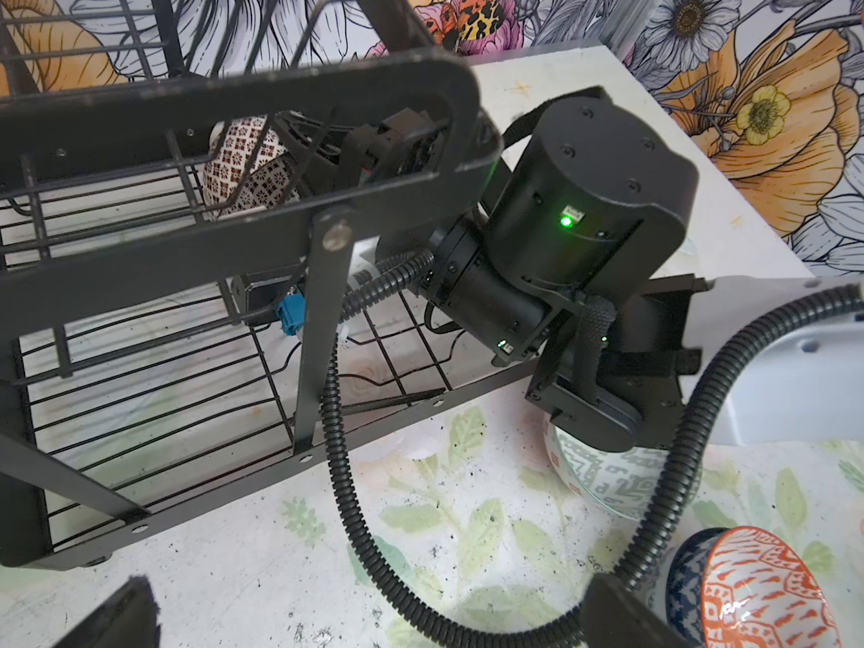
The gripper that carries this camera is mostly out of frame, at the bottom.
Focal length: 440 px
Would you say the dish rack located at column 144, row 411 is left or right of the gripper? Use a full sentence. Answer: It's left for the dish rack located at column 144, row 411.
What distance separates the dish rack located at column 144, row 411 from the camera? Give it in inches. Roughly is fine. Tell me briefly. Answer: It's 12 inches away.
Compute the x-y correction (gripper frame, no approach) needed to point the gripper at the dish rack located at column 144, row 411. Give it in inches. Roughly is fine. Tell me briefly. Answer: You'd move 6 inches to the left and 3 inches down.
